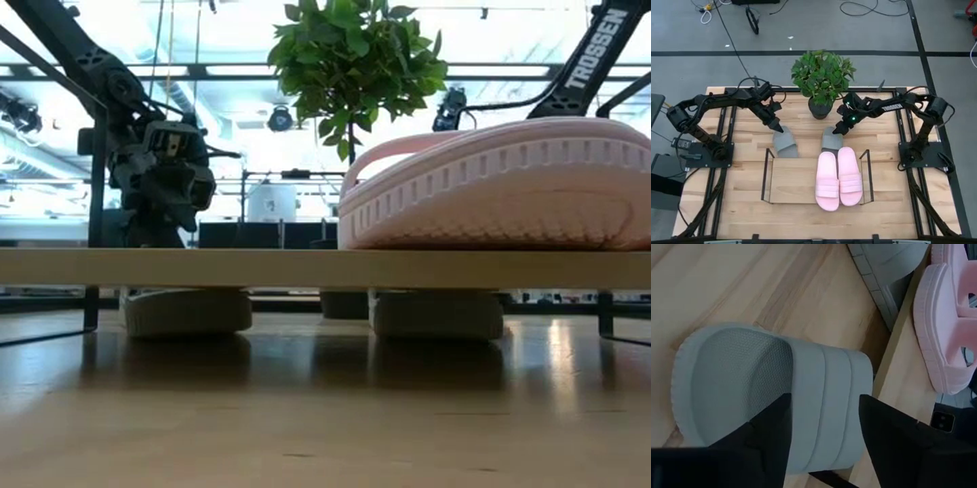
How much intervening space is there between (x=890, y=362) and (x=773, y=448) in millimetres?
211

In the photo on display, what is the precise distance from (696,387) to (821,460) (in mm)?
96

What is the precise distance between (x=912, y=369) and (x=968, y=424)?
0.316 meters

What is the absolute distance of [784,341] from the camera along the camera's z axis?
147 millimetres

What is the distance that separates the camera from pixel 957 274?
12.99 inches

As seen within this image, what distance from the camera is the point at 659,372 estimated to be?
124 mm

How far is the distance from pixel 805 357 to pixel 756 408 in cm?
4.7

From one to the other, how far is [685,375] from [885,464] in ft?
0.332

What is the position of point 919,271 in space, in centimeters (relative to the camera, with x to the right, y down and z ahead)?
(13.8, -12.5, 29.3)

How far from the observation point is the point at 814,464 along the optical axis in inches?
6.02

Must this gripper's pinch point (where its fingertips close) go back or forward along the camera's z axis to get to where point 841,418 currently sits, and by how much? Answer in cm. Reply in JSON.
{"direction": "forward", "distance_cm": 4.8}

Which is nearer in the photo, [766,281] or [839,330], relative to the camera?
[766,281]

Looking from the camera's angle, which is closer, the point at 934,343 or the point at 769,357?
the point at 769,357

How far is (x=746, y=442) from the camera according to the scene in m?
0.059

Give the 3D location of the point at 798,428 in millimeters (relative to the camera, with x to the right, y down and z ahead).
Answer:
(-10, 39, 137)

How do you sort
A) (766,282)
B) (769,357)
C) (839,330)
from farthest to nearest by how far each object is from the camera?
(839,330), (766,282), (769,357)

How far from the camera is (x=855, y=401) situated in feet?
0.542

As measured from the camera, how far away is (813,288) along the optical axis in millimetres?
214

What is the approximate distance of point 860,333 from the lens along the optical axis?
0.926 feet

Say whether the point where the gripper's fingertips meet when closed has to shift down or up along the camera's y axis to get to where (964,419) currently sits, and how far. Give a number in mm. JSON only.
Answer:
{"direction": "down", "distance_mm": 100}

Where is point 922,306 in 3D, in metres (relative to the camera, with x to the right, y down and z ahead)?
(0.127, -0.069, 0.261)

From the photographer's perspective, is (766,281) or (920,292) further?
(920,292)

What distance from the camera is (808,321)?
8.32 inches

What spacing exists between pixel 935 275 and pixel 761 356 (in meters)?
0.230

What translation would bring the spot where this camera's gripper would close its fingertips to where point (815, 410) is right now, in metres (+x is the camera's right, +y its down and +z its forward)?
(-0.005, 0.009, 0.035)

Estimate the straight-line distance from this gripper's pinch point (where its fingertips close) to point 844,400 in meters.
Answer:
0.052

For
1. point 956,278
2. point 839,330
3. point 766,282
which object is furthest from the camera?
point 956,278
